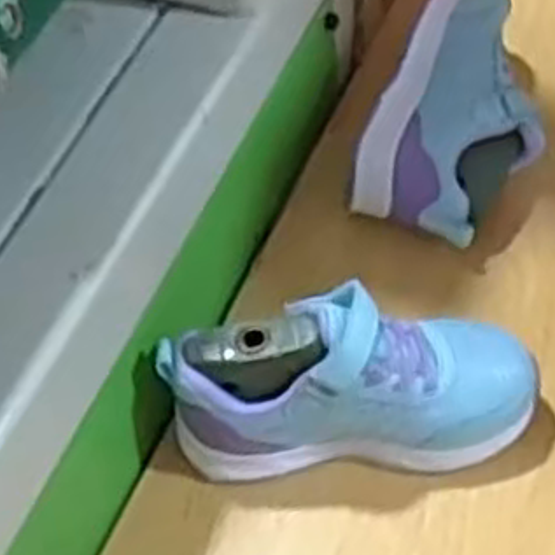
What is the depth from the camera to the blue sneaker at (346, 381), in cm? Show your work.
Edges: (161, 381), (538, 366)
Physical size across the view ≈ 17.6 cm
Size in the image = sqrt((538 - 161)^2 + (381 - 366)^2) = 377 px
Focal length ≈ 1190 px
Depth = focal length * physical size / size in the image = 1190 * 17.6 / 377 = 55.6 cm
